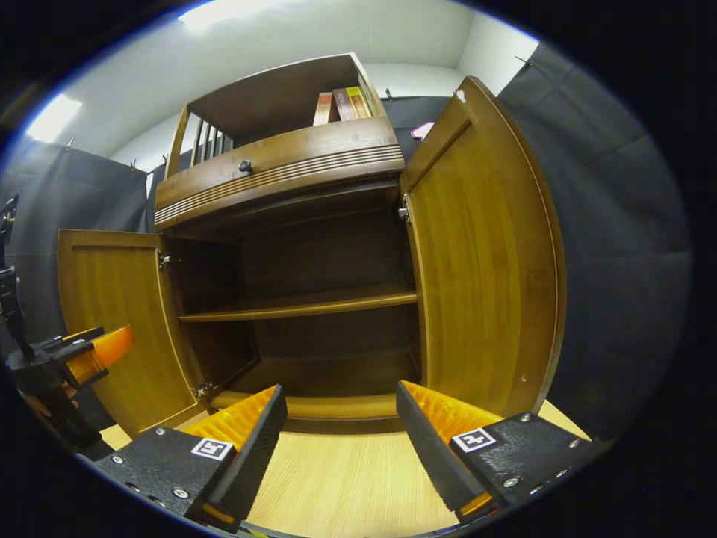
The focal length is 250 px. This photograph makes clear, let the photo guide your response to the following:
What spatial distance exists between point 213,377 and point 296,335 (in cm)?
35.1

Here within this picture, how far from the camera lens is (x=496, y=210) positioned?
0.149 meters

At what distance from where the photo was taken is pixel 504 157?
0.382 feet

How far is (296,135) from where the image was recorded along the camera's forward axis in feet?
1.290

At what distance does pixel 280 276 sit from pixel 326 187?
0.492 metres

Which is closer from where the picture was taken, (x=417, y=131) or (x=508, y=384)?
(x=508, y=384)

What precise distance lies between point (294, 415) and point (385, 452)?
232 millimetres

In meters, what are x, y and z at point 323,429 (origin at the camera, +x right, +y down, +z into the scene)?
(-0.076, 0.474, 0.487)

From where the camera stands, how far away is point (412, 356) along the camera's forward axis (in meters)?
0.718

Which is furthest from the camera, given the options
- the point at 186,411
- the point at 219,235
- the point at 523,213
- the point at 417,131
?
the point at 417,131

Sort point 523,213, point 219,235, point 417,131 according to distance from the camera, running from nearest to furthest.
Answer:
point 523,213
point 219,235
point 417,131

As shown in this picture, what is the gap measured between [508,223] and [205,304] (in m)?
0.696

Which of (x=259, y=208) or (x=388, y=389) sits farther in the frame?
(x=388, y=389)

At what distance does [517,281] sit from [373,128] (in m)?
0.403

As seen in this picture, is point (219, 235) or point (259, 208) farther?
point (219, 235)

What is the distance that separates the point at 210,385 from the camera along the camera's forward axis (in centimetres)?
48.2

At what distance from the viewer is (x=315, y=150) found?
1.273 ft

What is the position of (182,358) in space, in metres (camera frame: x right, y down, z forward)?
(-0.414, 0.245, 0.418)

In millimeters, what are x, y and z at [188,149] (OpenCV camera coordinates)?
(-921, -784, 926)

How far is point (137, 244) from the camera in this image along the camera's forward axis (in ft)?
1.123

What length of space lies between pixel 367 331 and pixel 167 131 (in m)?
1.860

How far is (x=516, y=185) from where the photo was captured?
116mm

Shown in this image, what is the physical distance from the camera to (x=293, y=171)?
390mm
